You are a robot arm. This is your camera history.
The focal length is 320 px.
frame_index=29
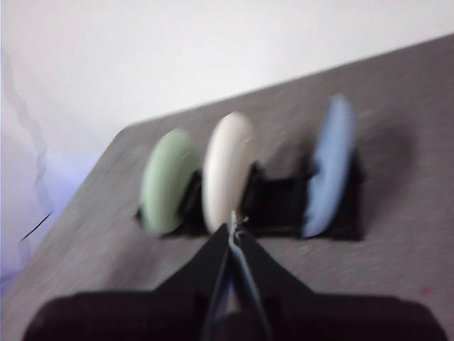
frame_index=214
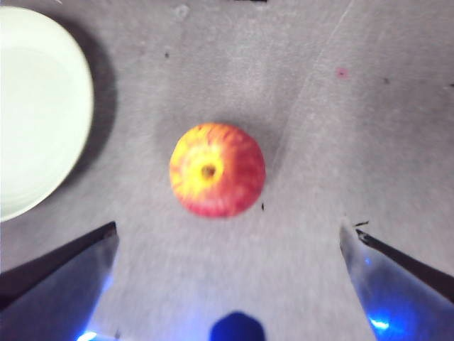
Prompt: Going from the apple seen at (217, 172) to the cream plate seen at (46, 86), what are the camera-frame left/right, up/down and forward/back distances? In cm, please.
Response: 16.8 centimeters to the left, 8.1 centimeters up, 8.8 centimeters forward.

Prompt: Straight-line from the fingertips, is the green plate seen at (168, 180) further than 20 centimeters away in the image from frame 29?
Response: Yes.

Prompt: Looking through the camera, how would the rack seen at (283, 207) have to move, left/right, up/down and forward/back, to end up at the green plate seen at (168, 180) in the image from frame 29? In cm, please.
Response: 19.6 centimeters to the left, 4.6 centimeters up, 1.7 centimeters back.

